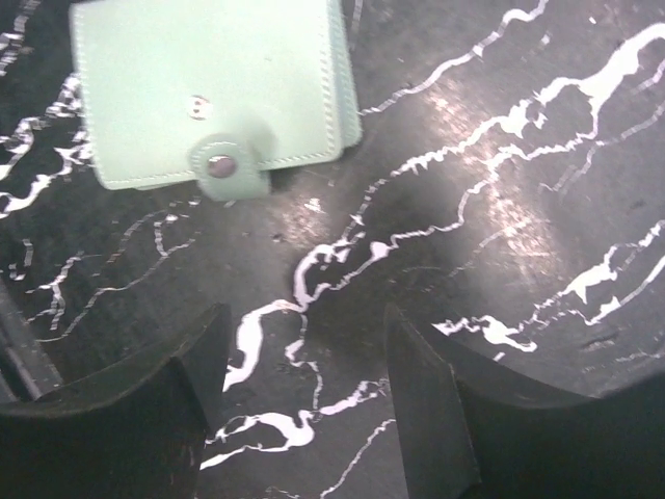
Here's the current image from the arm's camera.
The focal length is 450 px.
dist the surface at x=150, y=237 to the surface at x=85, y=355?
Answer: Just about 7.3 cm.
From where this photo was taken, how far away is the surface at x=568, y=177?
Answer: Roughly 16.8 cm.
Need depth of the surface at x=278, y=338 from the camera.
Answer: About 19.8 cm from the camera.
